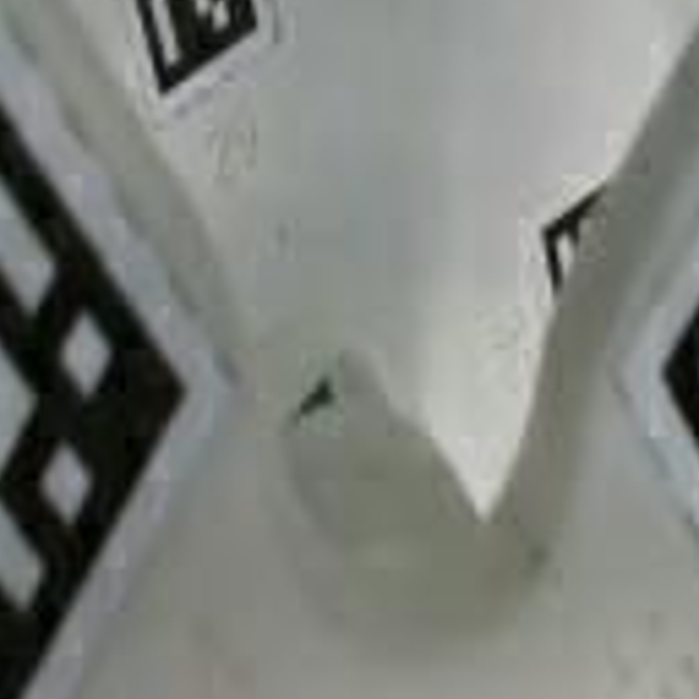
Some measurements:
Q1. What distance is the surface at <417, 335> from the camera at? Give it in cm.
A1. approximately 15 cm

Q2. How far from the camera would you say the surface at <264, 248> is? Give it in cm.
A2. approximately 14 cm

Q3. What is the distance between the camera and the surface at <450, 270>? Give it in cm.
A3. approximately 14 cm

